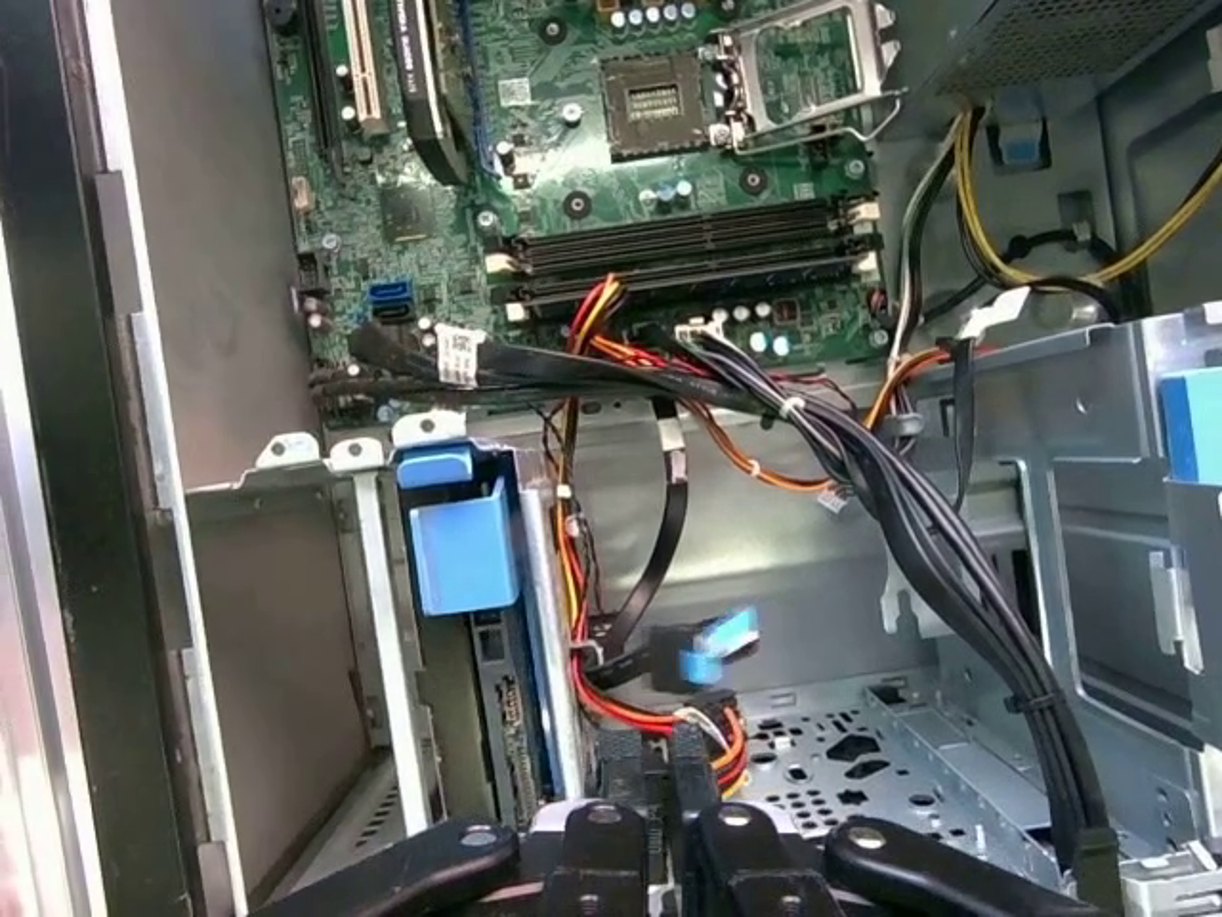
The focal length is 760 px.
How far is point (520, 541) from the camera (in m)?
0.190
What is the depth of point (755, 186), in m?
0.318
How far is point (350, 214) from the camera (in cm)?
31.8
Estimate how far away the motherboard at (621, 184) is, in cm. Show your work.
Real size ≈ 24.4 cm
Opposite edges: (289, 184), (871, 184)
Apparent size = 871 - 289 = 582 px
Distance = focal length · real size / apparent size = 760 · 24.4 / 582 = 31.9 cm
